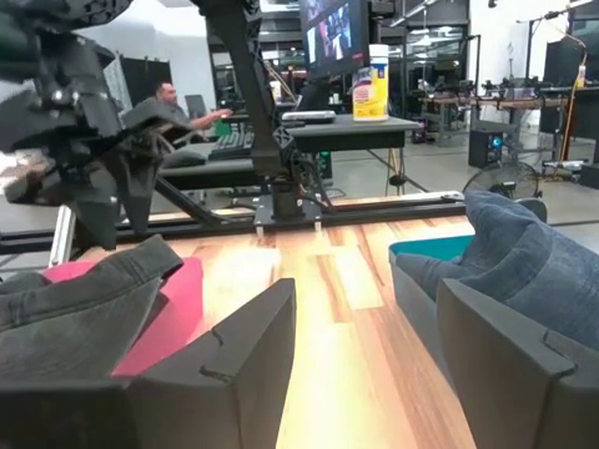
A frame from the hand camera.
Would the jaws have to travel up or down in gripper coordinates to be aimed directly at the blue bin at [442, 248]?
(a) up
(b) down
(b) down
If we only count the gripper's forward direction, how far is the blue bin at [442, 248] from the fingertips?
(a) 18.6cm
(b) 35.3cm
(b) 35.3cm
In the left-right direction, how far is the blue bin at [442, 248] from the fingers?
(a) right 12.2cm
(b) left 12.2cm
(a) right 12.2cm
